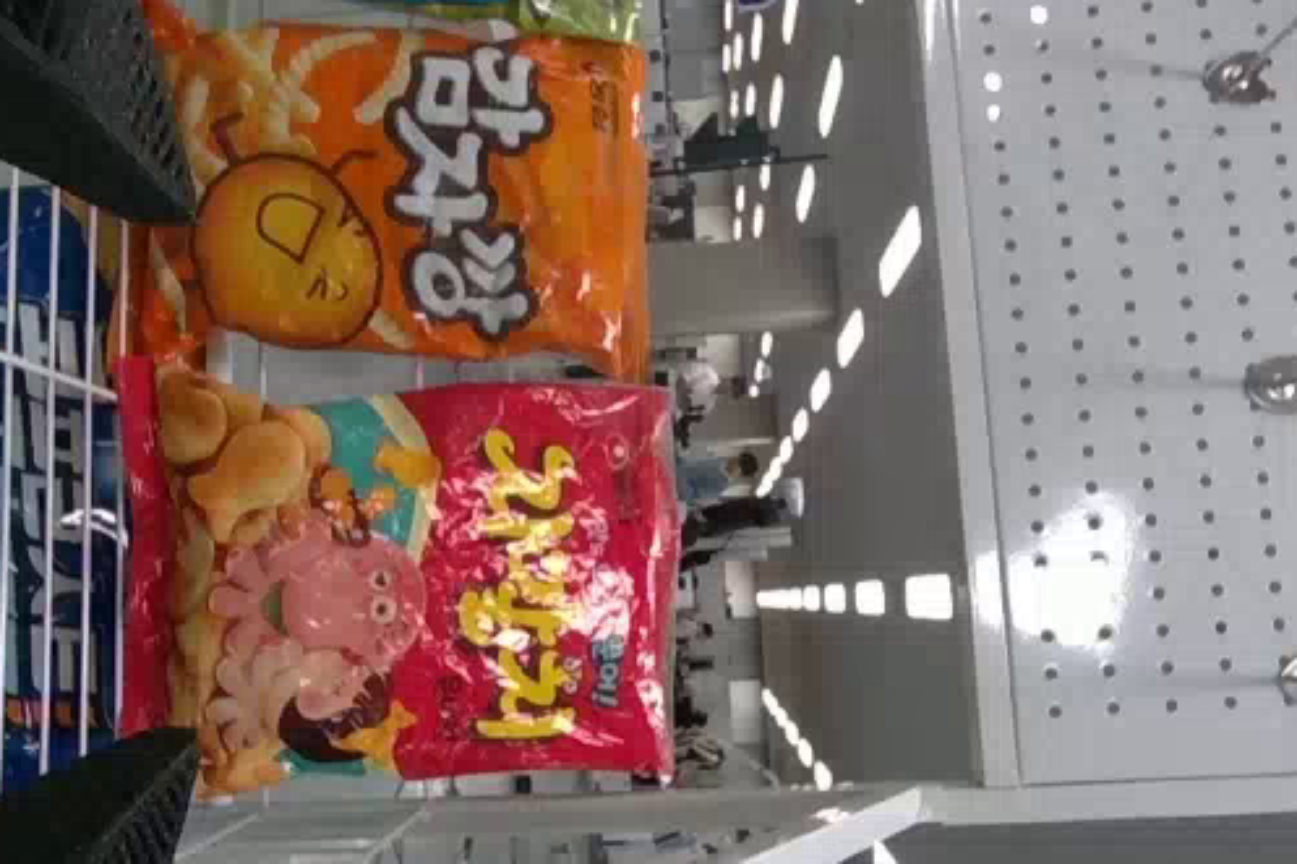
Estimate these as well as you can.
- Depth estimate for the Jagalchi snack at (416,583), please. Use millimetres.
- Approx. 416 millimetres.
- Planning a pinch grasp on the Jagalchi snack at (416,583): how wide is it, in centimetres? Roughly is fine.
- Approx. 16 centimetres.
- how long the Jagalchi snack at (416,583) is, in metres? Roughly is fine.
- Approx. 0.23 metres.
